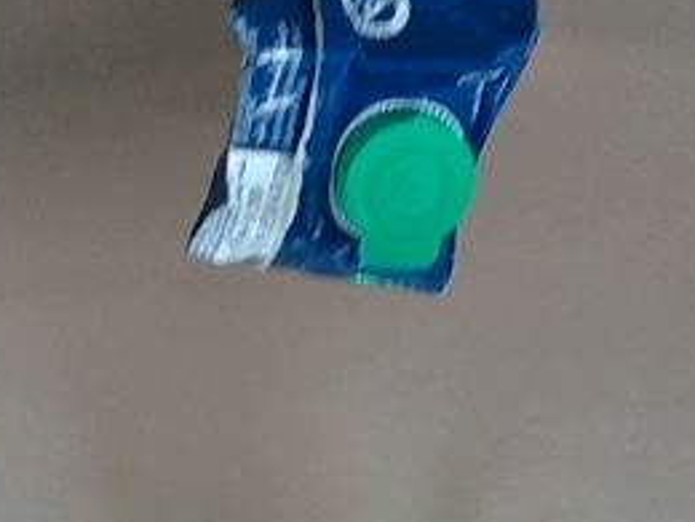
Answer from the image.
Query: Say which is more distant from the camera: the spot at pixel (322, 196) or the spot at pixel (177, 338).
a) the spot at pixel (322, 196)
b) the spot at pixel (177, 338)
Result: b
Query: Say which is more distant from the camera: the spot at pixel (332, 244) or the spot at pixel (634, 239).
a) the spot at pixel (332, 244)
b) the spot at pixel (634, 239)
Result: b
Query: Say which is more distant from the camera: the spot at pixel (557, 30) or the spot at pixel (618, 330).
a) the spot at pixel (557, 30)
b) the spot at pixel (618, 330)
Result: b
